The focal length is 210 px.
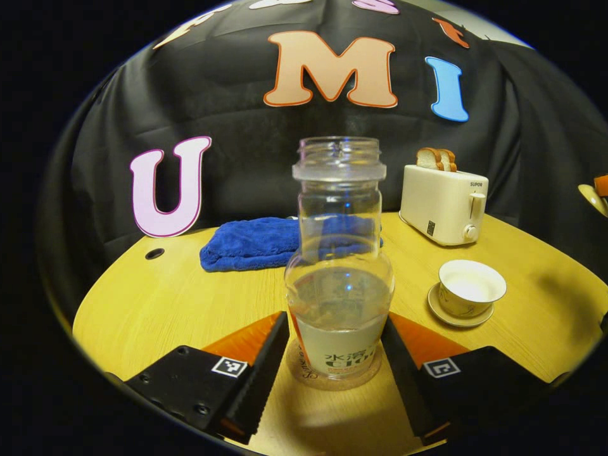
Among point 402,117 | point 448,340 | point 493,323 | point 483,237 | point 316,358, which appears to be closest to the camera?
point 448,340

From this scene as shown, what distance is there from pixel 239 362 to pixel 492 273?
0.252 m

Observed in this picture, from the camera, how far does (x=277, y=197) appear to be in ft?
1.620

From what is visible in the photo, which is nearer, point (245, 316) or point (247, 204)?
point (245, 316)

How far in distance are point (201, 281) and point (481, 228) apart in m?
0.645

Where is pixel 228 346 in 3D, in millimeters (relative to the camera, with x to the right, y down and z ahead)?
(-46, 75, 92)

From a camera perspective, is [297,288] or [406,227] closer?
[297,288]

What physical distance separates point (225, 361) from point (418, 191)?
1.464 feet

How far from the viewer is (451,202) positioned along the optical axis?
28.4 cm

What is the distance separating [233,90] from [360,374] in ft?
1.953

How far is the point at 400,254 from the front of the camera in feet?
1.042

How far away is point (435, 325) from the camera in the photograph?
16.2 centimetres

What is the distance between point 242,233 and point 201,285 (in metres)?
0.128

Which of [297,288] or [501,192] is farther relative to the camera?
[501,192]

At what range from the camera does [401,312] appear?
0.630 feet

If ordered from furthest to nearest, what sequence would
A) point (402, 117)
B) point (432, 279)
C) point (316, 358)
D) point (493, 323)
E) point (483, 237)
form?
point (402, 117), point (483, 237), point (432, 279), point (493, 323), point (316, 358)

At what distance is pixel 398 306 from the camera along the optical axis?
0.203 metres

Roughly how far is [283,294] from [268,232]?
0.147 meters

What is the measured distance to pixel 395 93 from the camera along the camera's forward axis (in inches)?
14.85

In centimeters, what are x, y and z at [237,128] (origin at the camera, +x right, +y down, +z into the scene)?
(-16.5, -25.9, 40.2)

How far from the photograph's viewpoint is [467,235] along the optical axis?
0.288 metres

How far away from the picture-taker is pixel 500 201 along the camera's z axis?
1.577 ft

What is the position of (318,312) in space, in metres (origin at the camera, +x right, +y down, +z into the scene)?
(0.006, 0.045, 0.088)
